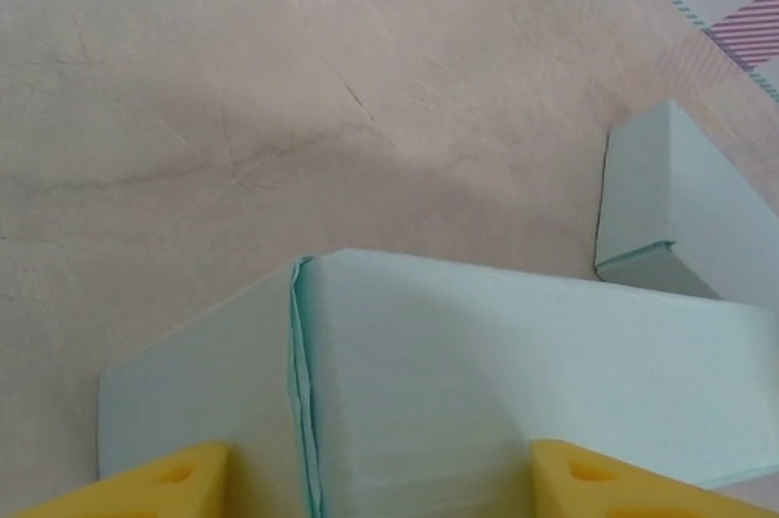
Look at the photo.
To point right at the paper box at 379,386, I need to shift zero centimetres to the right and two centimetres up.
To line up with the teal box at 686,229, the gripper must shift right.
